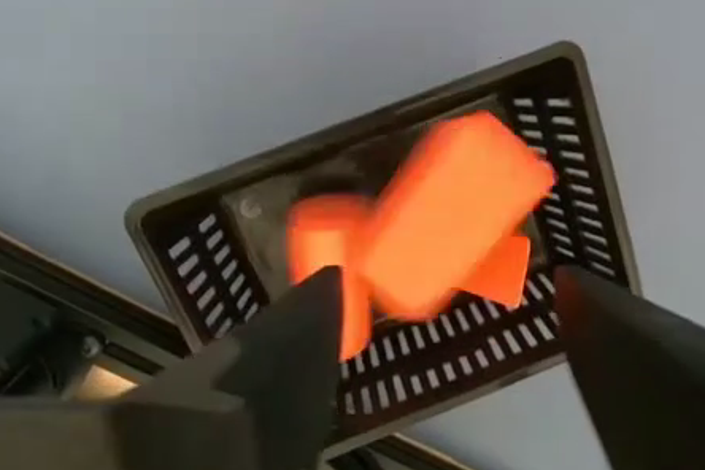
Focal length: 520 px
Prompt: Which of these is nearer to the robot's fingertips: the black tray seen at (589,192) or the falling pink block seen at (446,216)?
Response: falling pink block

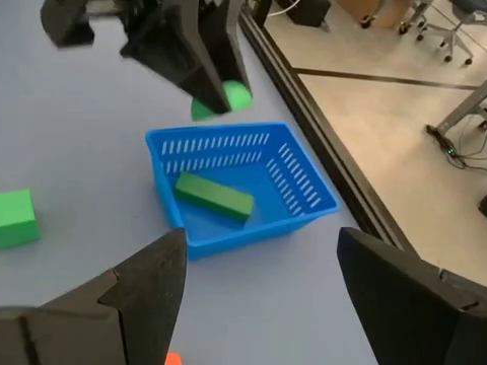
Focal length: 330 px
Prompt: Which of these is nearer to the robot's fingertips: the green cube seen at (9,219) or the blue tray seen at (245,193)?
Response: green cube

